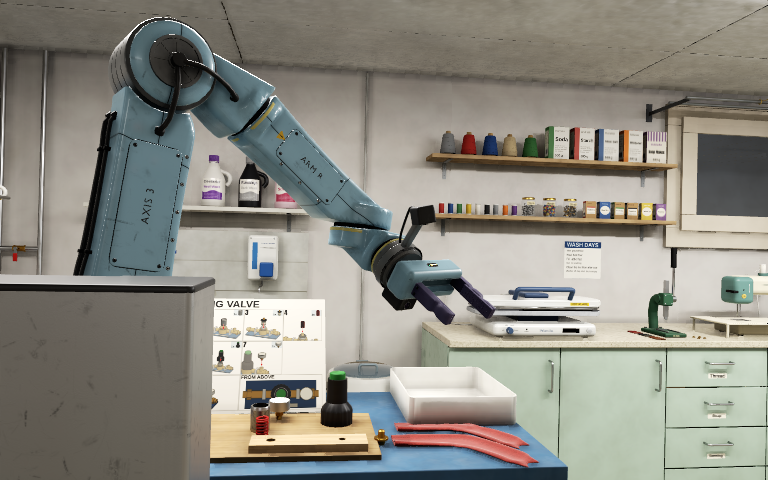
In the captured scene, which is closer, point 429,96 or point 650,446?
point 650,446

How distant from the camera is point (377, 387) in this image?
101.57 inches

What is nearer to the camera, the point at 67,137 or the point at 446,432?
the point at 446,432

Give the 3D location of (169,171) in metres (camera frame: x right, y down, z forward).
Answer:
(-0.234, -0.075, 0.638)

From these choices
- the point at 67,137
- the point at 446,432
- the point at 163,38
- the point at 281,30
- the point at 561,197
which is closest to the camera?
the point at 163,38

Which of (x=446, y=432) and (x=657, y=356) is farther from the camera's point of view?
(x=657, y=356)

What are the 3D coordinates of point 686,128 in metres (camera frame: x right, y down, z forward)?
(1.657, -0.611, 3.204)

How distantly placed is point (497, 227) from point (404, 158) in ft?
2.025

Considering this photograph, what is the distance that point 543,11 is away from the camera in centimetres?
221.9

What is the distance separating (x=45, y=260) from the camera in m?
2.820

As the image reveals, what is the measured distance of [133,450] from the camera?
1.246ft

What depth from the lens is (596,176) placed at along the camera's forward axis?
3.193 m

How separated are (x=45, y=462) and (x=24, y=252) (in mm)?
2866

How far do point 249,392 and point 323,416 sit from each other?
232mm

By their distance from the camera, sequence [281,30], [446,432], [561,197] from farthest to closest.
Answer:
[561,197]
[281,30]
[446,432]

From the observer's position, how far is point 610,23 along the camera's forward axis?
2.322 metres

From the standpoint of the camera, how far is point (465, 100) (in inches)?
122.00

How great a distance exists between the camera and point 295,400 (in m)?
1.434

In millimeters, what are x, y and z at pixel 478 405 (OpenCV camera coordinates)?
(219, 384, 1356)

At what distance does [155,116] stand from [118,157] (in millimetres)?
60

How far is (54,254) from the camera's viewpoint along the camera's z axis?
2825mm

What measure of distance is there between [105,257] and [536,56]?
252.2 cm

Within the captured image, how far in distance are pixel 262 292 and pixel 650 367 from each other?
185.5cm
